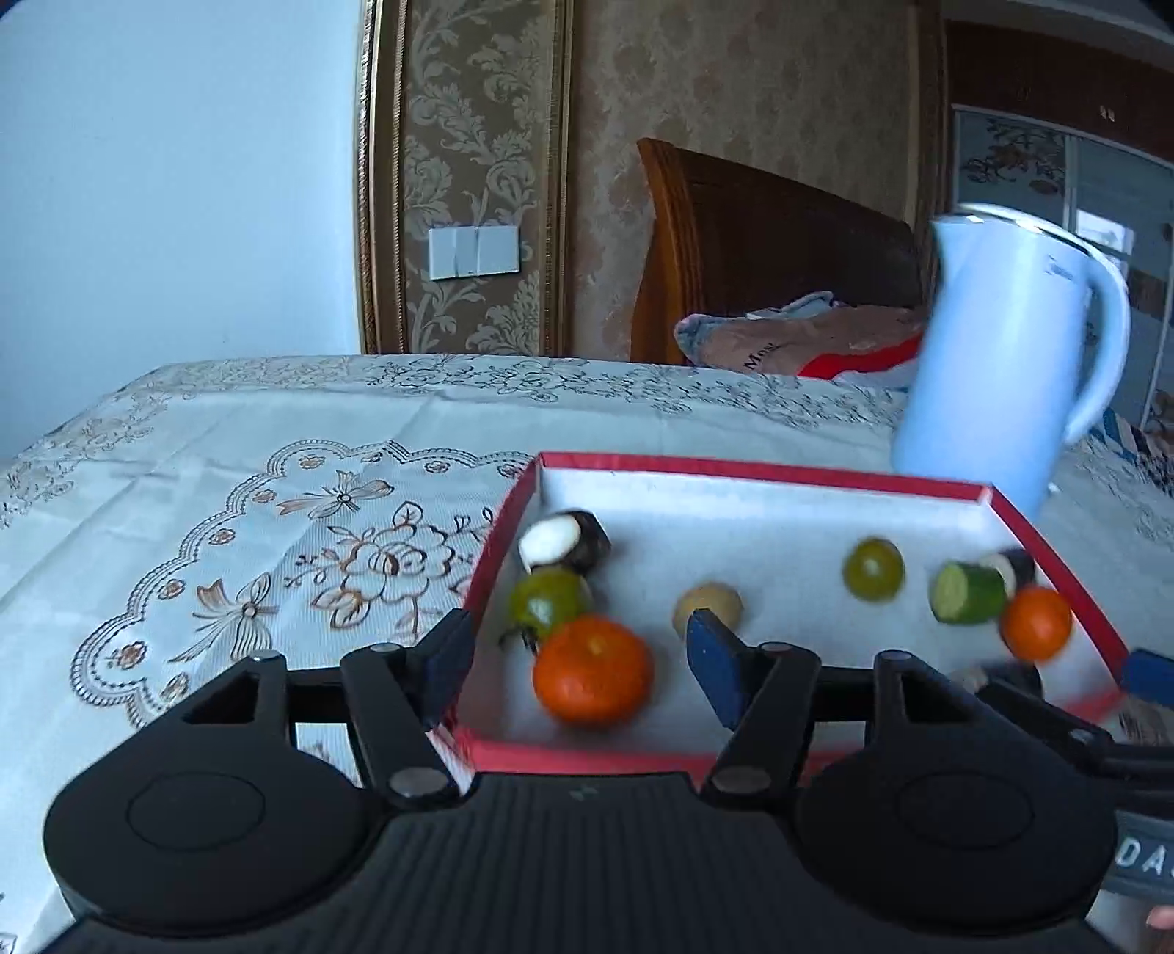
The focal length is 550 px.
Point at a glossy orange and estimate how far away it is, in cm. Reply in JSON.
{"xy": [593, 671], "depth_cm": 18.1}
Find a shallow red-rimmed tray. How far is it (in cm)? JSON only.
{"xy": [772, 531], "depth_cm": 30.6}
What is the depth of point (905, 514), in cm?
31.0
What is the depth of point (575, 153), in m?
0.958
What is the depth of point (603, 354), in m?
1.223
